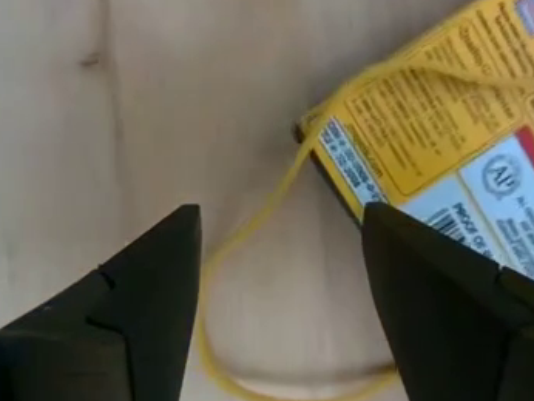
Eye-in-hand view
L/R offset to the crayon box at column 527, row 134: Right: 2.1 inches.
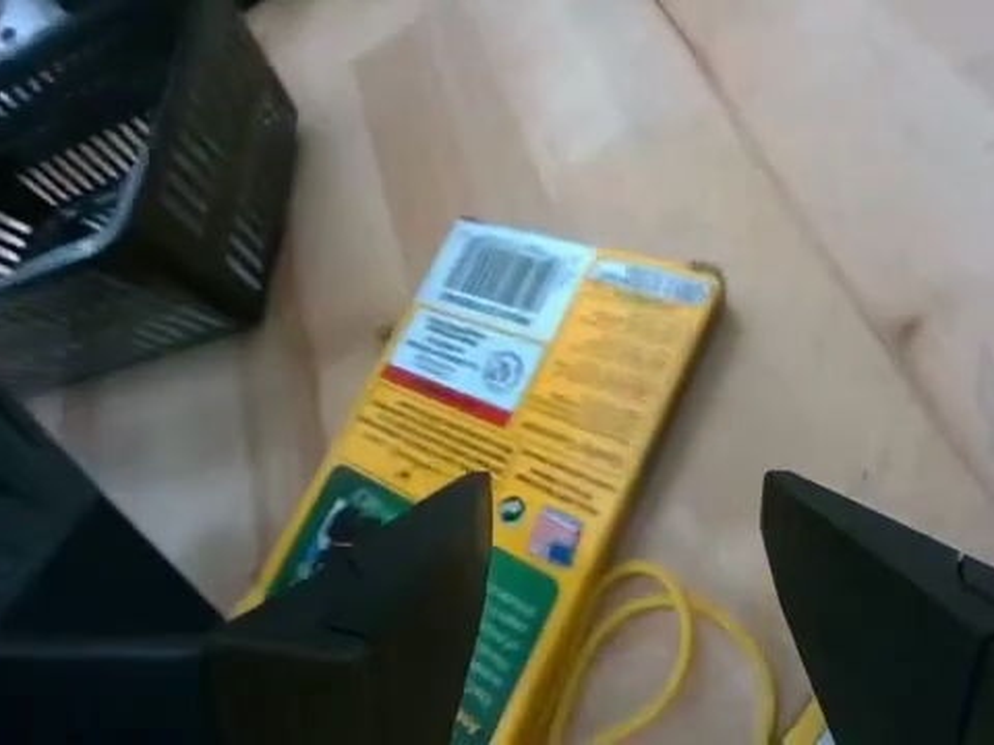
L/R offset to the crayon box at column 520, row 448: Left: 0.8 inches.
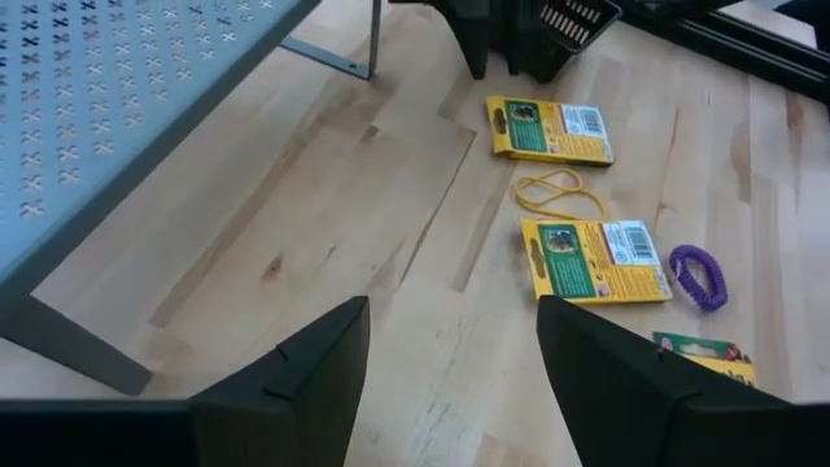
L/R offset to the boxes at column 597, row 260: Right: 5.0 inches.
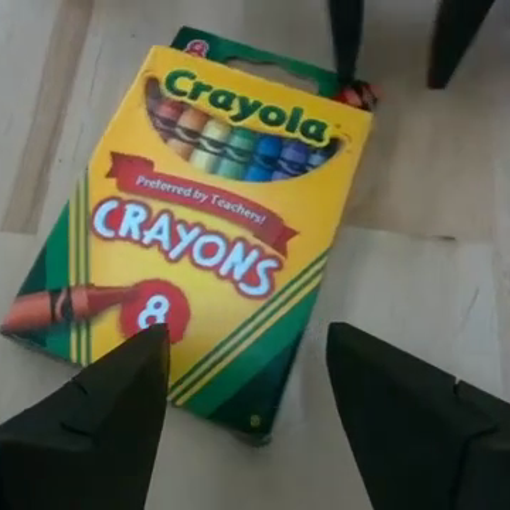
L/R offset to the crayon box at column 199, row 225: Left: 0.5 inches.
